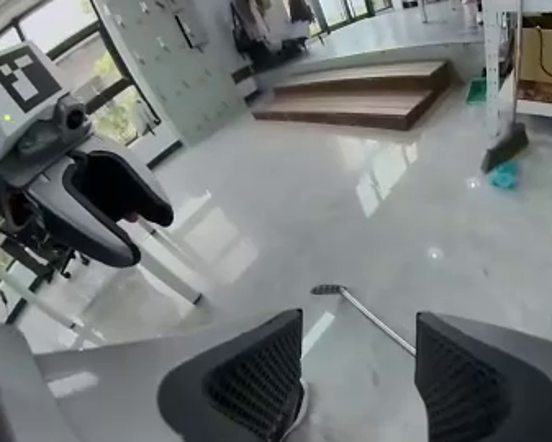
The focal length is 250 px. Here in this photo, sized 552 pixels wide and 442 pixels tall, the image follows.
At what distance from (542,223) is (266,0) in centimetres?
400.4

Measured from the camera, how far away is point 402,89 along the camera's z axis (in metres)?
1.291

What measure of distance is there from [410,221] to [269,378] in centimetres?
82.2

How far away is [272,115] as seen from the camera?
2220mm

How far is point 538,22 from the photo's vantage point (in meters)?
0.363

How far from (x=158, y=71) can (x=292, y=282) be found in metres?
2.910

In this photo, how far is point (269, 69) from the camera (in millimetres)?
3041

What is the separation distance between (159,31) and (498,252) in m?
3.534

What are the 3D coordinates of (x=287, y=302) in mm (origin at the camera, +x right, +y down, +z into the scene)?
(31, 271, 831)

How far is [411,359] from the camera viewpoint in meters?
0.504

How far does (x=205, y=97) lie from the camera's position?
2952mm

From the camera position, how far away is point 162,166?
10.522 ft

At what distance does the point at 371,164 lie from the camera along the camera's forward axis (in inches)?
42.97

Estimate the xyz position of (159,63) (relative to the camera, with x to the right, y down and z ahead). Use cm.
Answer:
(-141.7, -170.7, 255.8)

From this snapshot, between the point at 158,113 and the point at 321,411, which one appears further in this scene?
the point at 158,113

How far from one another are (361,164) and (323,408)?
1.002 metres

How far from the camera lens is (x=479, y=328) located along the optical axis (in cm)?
5.7

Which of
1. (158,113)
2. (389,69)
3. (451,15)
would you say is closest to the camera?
(389,69)

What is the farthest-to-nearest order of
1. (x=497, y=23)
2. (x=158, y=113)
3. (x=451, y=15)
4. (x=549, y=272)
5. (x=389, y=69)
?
(x=158, y=113), (x=451, y=15), (x=389, y=69), (x=497, y=23), (x=549, y=272)

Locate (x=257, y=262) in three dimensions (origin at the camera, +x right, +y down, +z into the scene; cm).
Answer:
(-7.5, 16.9, 103.9)

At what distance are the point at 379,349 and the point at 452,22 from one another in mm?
2681

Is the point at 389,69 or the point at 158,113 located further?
the point at 158,113

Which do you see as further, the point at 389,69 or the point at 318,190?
the point at 389,69
